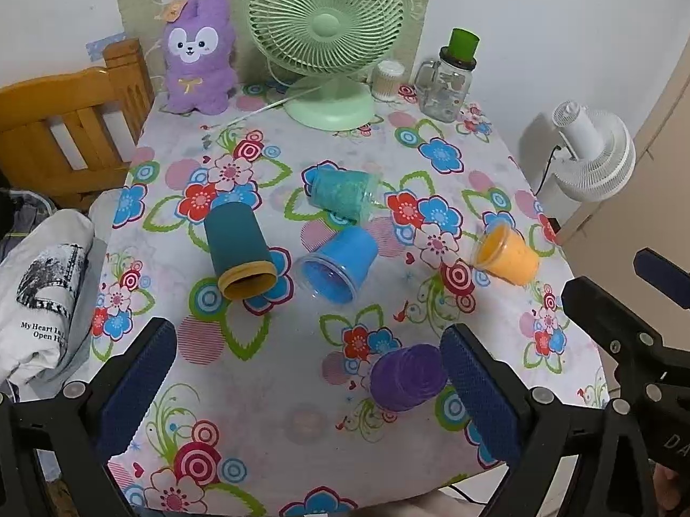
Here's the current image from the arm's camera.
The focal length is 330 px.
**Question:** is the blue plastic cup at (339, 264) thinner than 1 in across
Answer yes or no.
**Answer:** no

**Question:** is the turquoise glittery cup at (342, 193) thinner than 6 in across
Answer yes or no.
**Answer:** yes

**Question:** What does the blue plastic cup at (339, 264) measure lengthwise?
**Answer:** ~3.7 in

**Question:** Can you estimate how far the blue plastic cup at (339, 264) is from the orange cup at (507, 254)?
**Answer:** ~8.8 in

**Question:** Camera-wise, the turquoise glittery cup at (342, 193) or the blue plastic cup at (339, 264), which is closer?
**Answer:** the blue plastic cup

